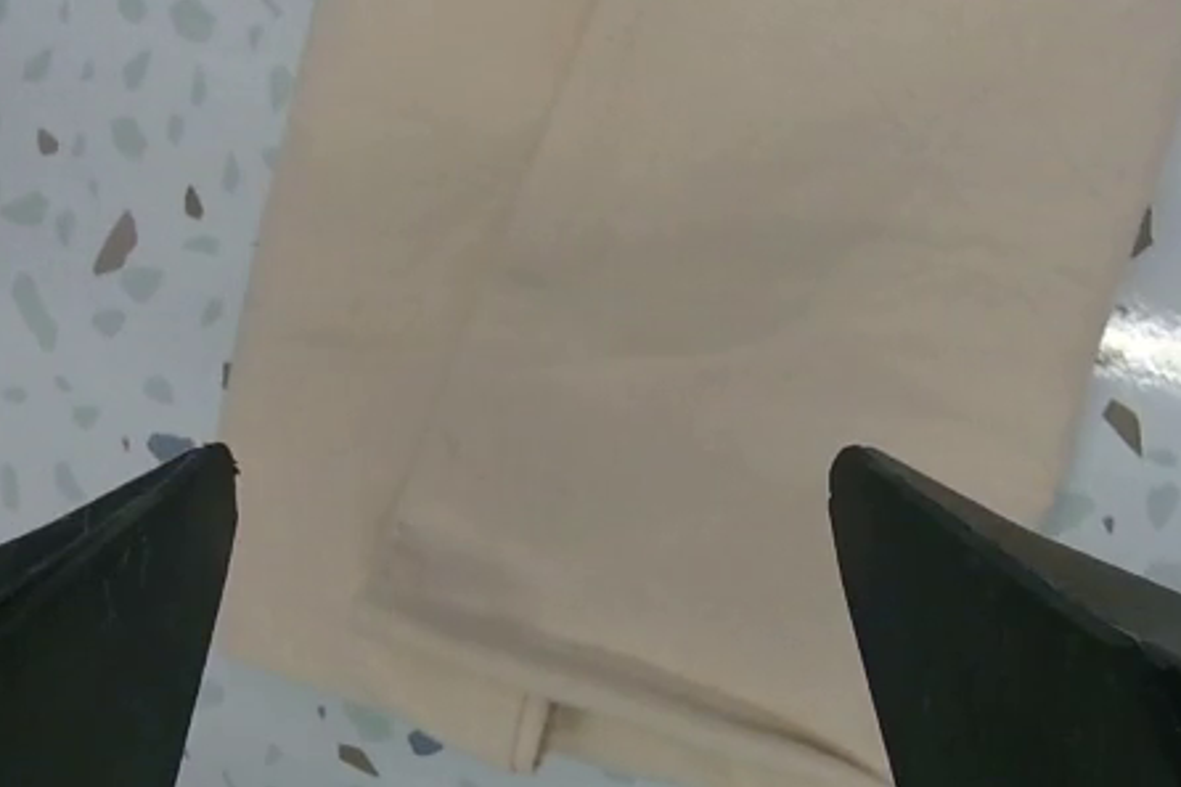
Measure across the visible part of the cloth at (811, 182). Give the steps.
Actual size: about 16.4 cm
Edge pixels: (563, 86), (1111, 298)
Size in the image = sqrt((1111 - 563)^2 + (298 - 86)^2) = 588 px
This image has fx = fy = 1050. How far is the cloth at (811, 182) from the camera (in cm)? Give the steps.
Depth = focal length * actual size / size in the image = 1050 * 16.4 / 588 = 29.3 cm
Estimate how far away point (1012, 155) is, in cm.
27.9
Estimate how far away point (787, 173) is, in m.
0.289
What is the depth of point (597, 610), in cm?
34.2
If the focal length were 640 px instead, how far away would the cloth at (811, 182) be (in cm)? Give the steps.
Depth = focal length * actual size / size in the image = 640 * 16.4 / 588 = 17.9 cm
